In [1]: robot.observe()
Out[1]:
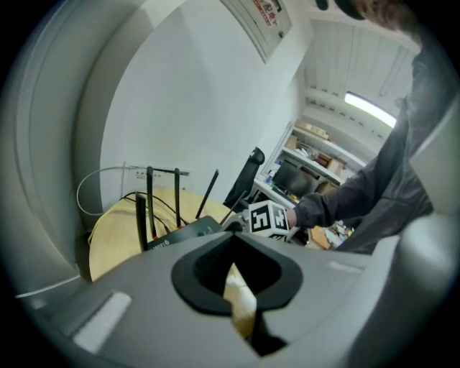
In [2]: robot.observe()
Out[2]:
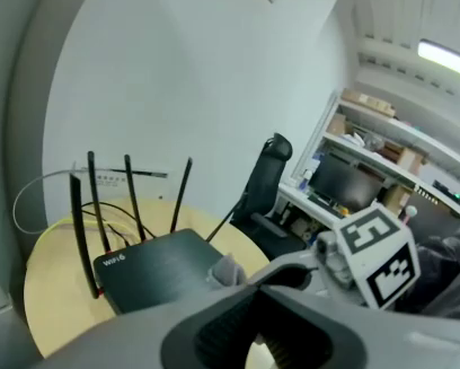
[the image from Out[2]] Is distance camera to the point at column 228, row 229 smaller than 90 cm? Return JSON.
{"estimate": true}

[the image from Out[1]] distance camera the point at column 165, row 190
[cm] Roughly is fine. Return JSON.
{"estimate_cm": 45}

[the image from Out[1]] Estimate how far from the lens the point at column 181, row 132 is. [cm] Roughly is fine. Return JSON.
{"estimate_cm": 41}

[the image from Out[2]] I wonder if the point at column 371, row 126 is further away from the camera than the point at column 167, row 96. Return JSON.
{"estimate": true}

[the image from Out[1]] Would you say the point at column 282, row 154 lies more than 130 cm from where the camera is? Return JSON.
{"estimate": true}

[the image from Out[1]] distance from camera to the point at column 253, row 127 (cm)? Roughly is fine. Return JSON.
{"estimate_cm": 73}

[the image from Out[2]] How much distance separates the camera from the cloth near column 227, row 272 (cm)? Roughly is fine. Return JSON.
{"estimate_cm": 15}

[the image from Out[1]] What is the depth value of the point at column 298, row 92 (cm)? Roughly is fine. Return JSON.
{"estimate_cm": 127}

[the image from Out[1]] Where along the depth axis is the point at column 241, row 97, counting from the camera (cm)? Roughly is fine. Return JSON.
{"estimate_cm": 51}

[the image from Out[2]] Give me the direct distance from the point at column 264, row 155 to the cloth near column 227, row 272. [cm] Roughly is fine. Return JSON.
{"estimate_cm": 109}

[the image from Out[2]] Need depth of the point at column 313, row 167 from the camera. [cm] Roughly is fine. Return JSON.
{"estimate_cm": 167}

